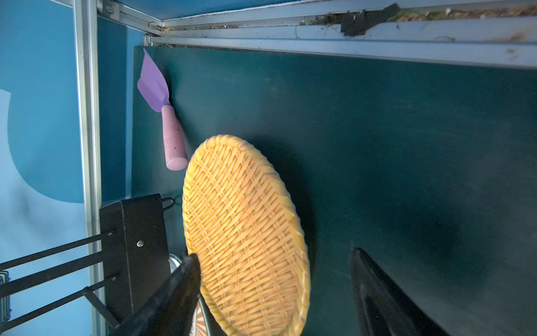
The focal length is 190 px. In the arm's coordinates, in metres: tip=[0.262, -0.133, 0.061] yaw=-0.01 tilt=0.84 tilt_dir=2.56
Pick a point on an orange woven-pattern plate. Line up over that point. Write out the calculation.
Orange woven-pattern plate: pixel (243, 231)
Where the gripper would land: (302, 238)
Offset right in the image ~ -0.076 m
Offset up in the image ~ -0.024 m, ignoring height (the point only appears above the landing spot because of the viewpoint)
Image right, in the arm's axes = (cos(yaw), sin(yaw)) = (cos(-0.01), sin(-0.01)) = (1.000, -0.010)
Image up, in the arm's axes = (-sin(yaw), cos(yaw)) = (0.010, 1.000)
Move = offset right * image right + offset up * image up = -0.076 * (1.000, -0.010) + (-0.024) * (0.010, 1.000) = (-0.076, -0.023) m
Target = tip + move = (0.262, -0.133) + (-0.076, -0.023) = (0.186, -0.156) m
Length of the move = sqrt((-0.076)**2 + (-0.023)**2) = 0.079 m
Lined up before moving (within 0.02 m)? 0.079 >= 0.02, so no
